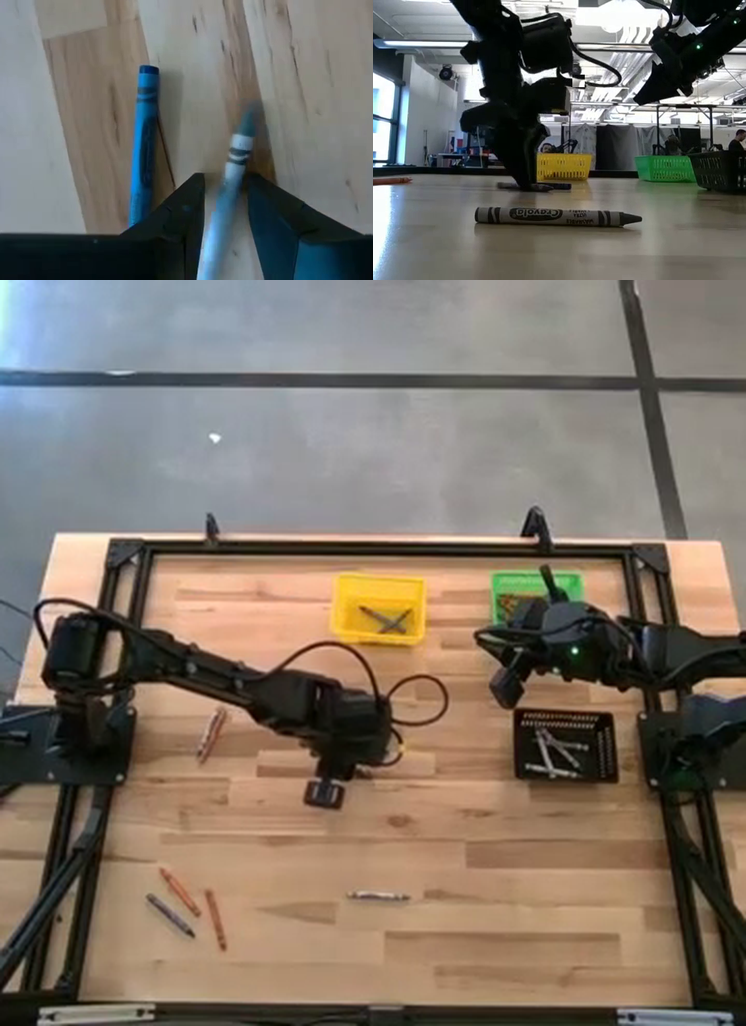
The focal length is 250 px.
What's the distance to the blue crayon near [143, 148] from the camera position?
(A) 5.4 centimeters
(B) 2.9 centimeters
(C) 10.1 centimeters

C

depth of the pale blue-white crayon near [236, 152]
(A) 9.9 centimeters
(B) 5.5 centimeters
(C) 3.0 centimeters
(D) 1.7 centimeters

A

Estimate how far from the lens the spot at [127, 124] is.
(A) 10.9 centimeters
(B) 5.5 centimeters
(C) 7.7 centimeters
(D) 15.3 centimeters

A

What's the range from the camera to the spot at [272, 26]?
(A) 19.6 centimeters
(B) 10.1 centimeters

B

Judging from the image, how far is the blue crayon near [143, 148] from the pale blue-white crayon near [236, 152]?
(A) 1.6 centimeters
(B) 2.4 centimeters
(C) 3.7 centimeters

C

